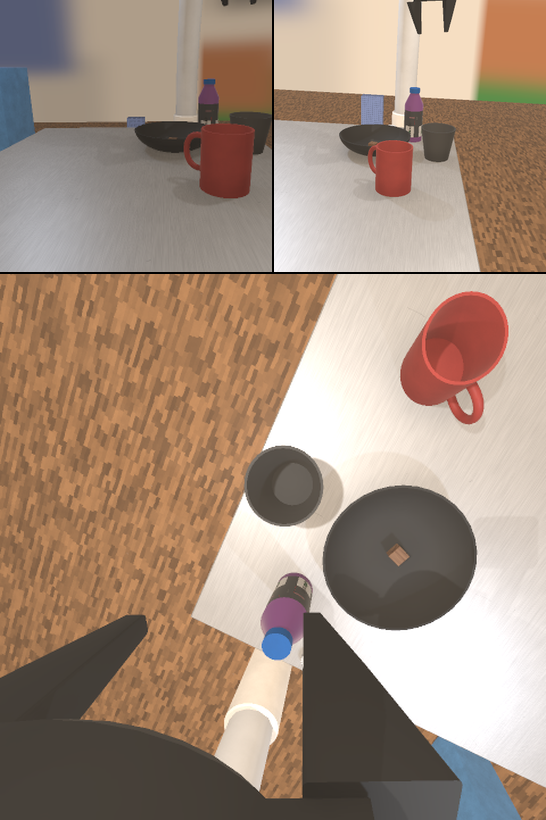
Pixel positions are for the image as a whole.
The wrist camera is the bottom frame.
### Between the surface at (147, 502) and the cube @ (397, 553), which is nearer the lens?
1. the cube @ (397, 553)
2. the surface at (147, 502)
1

### How much farther from the camera is the bowl @ (417, 576) than the bottle @ (285, 615)?
1. 4.6 centimetres
2. 13.5 centimetres
3. 2.7 centimetres
4. 7.9 centimetres
4

### Determine the distance from the bowl @ (417, 576) to the mug @ (456, 352).
1. 19.6 centimetres
2. 28.0 centimetres
2

